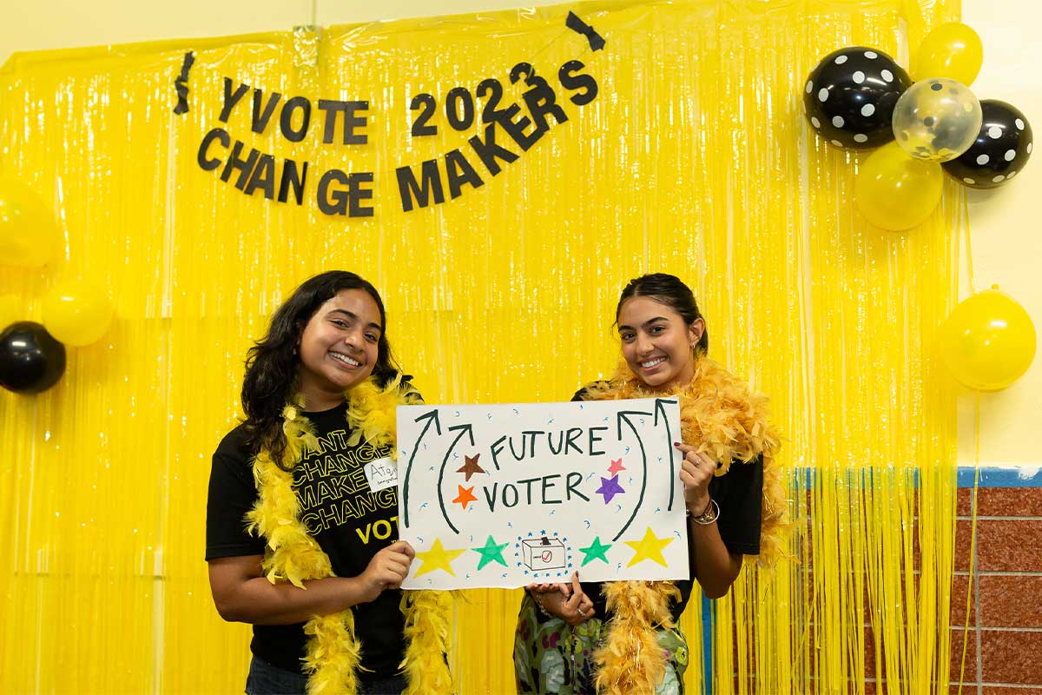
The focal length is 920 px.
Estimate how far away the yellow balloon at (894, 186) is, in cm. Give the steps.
Opposite edges: (894, 141), (894, 232)
Actual size ≈ 29.5 cm
Size in the image = 232 - 141 = 91 px
Distance from the camera = focal length · actual size / size in the image = 920 · 29.5 / 91 = 298.2 cm
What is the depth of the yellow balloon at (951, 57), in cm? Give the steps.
Opposite edges: (913, 57), (983, 57)
Actual size ≈ 22.8 cm
Size in the image = 983 - 913 = 70 px
Distance from the camera = focal length · actual size / size in the image = 920 · 22.8 / 70 = 299.7 cm
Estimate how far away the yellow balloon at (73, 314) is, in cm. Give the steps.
Opposite edges: (41, 314), (114, 314)
Actual size ≈ 27.5 cm
Size in the image = 114 - 41 = 73 px
Distance from the camera = focal length · actual size / size in the image = 920 · 27.5 / 73 = 346.6 cm
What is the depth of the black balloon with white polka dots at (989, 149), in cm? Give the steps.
Opposite edges: (1015, 107), (968, 187)
Actual size ≈ 30.0 cm
Size in the image = √((1015 - 968)² + (187 - 107)²) = 93 px
Distance from the camera = focal length · actual size / size in the image = 920 · 30.0 / 93 = 296.8 cm
